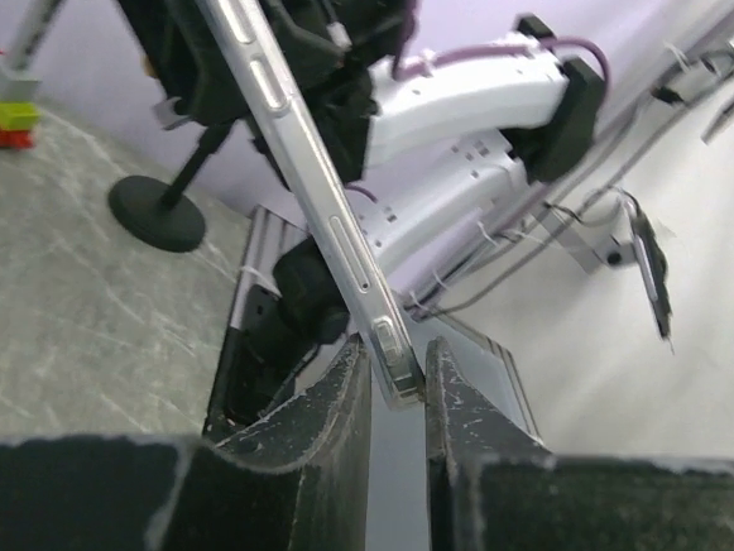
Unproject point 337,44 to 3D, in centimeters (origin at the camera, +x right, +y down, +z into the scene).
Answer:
(-1.0, -8.5, 20.3)

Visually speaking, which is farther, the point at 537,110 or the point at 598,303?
the point at 598,303

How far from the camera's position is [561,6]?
0.712 meters

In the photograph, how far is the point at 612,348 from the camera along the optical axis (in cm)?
130.0

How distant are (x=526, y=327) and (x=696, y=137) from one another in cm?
51.9

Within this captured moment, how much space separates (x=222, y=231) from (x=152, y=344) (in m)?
0.234

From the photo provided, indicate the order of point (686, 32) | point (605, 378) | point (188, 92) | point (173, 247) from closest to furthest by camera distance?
point (188, 92)
point (173, 247)
point (686, 32)
point (605, 378)

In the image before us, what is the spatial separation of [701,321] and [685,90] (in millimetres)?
854

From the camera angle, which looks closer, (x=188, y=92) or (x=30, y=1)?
(x=188, y=92)

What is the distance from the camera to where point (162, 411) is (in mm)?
476

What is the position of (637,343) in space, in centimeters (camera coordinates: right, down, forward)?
(67.8, 17.0, 129.9)

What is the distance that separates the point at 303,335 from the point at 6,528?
20.29 inches

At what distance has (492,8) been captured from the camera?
0.701 metres

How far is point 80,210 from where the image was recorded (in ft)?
1.910

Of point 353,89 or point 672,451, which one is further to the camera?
point 672,451

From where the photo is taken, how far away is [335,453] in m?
0.074

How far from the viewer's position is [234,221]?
29.75 inches

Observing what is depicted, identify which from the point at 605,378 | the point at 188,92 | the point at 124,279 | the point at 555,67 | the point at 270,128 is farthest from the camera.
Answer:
the point at 605,378

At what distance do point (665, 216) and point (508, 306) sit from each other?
1.232 feet

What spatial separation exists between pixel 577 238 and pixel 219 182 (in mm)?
543

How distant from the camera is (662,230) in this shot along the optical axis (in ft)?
3.588

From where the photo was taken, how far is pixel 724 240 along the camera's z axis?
112.8 cm

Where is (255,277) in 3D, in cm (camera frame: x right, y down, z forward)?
(-13.5, 0.3, 69.4)
